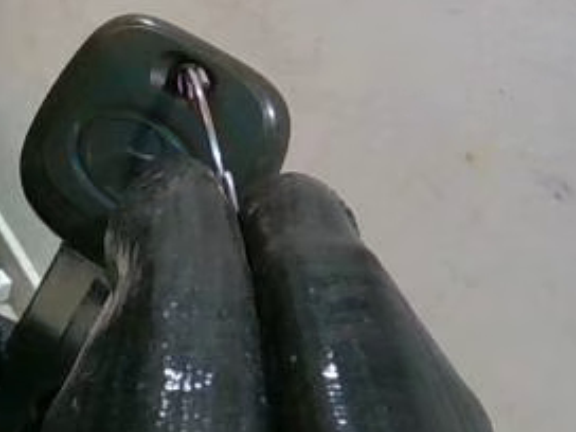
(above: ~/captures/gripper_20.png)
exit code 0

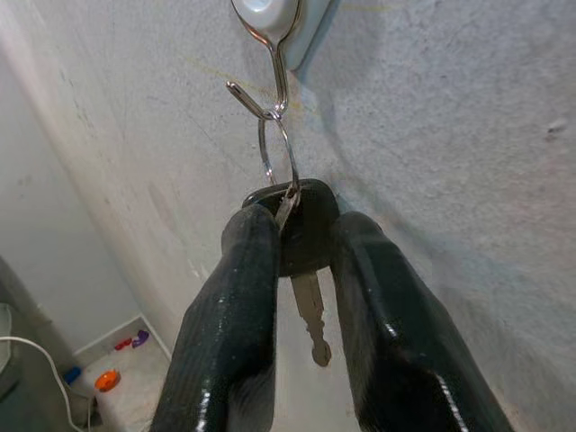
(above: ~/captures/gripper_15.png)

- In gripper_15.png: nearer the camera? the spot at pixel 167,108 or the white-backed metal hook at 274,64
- Closer: the white-backed metal hook at 274,64
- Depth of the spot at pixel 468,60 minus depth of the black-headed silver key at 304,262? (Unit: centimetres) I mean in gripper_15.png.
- Looks like -5.4 cm.
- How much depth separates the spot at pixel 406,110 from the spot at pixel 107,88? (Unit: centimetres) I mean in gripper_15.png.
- 25.8 cm more distance.
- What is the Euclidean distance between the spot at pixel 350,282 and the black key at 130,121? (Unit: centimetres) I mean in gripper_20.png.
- About 5.6 cm.
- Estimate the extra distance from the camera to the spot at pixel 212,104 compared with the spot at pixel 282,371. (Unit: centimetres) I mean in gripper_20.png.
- Approximately 5.2 cm.
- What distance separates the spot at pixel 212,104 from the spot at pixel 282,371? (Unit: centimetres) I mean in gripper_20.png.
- About 5.9 cm, straight-line.
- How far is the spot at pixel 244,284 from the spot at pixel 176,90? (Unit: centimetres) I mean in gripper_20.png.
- Looks like 5.2 cm.
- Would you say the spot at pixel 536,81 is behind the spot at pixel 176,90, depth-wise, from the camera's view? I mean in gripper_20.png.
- yes
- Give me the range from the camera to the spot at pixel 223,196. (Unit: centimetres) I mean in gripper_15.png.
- 21.4 cm, roughly.
